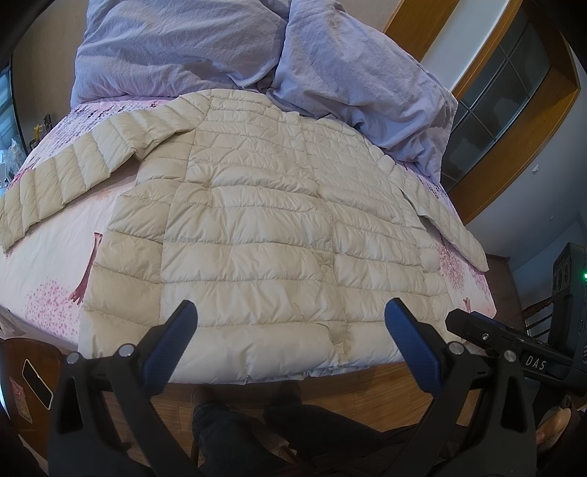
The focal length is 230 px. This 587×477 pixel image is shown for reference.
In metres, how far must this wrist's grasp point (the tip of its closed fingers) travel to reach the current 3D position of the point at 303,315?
0.085

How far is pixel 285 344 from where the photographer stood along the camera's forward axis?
18.0cm

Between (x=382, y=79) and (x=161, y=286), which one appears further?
(x=382, y=79)

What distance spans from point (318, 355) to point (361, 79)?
1.794 ft

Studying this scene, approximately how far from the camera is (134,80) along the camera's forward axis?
1.079 feet

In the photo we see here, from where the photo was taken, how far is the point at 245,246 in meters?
0.229

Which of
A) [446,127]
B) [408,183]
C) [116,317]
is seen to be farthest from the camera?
[446,127]

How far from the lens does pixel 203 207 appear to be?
24.0 centimetres

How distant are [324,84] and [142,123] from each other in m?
0.399

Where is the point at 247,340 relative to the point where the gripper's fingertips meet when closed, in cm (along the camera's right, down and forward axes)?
(-3.8, 5.0, 4.4)

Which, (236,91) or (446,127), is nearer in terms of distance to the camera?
(236,91)

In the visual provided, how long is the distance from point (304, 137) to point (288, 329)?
0.385 m

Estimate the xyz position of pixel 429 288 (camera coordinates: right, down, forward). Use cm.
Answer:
(23.3, 8.3, 32.7)

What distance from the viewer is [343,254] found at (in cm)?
28.3

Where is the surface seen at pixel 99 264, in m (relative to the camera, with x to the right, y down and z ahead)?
(-0.194, 0.024, 0.163)

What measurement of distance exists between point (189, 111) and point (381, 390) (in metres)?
1.225

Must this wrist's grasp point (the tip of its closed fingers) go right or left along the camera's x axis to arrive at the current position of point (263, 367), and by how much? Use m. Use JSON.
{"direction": "left", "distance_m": 0.025}

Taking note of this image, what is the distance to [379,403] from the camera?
0.775 meters

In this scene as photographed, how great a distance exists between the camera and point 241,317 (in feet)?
0.618

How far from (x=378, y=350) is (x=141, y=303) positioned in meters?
0.245

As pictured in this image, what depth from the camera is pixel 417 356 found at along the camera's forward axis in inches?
2.80

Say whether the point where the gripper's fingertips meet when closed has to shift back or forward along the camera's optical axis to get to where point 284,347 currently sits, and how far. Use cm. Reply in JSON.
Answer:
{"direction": "forward", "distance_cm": 4.8}

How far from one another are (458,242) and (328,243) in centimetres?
45.2

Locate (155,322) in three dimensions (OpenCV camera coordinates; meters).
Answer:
(-0.124, 0.075, 0.166)

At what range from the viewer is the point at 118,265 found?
0.570 feet

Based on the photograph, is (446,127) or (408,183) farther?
(446,127)

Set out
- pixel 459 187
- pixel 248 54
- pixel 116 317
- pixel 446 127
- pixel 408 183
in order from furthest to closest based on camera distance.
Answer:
pixel 459 187 → pixel 446 127 → pixel 408 183 → pixel 248 54 → pixel 116 317
